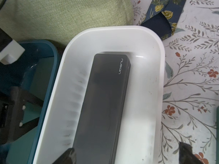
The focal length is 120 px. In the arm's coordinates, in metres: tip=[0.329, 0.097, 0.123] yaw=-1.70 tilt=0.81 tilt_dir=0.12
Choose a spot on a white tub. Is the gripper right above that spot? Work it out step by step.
White tub: pixel (114, 35)
Spot straight below the gripper: (144, 142)
Offset right in the image ~ -0.037 m
Offset up in the image ~ 0.155 m
Image right, in the arm's axes = (cos(yaw), sin(yaw)) = (cos(-1.70), sin(-1.70)) = (-0.129, -0.992)
Image up, in the arm's axes = (-sin(yaw), cos(yaw)) = (0.992, -0.129)
Move = offset right * image right + offset up * image up = -0.037 * (-0.129, -0.992) + 0.155 * (0.992, -0.129) = (0.159, 0.017) m
Goal = tip + move = (0.329, 0.097) + (0.159, 0.017) = (0.488, 0.114) m
Length of the move = sqrt(0.159**2 + 0.017**2) = 0.160 m
Lined up (within 0.02 m)? 0.160 >= 0.02, so no
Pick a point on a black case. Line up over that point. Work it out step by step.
Black case: pixel (103, 112)
Spot straight below the gripper: (144, 142)
Offset right in the image ~ -0.064 m
Offset up in the image ~ 0.043 m
Image right, in the arm's axes = (cos(yaw), sin(yaw)) = (cos(-1.70), sin(-1.70)) = (-0.129, -0.992)
Image up, in the arm's axes = (-sin(yaw), cos(yaw)) = (0.992, -0.129)
Move = offset right * image right + offset up * image up = -0.064 * (-0.129, -0.992) + 0.043 * (0.992, -0.129) = (0.051, 0.058) m
Goal = tip + move = (0.329, 0.097) + (0.051, 0.058) = (0.380, 0.155) m
Length of the move = sqrt(0.051**2 + 0.058**2) = 0.077 m
Lined up to begin with (within 0.02 m)? 0.077 >= 0.02, so no
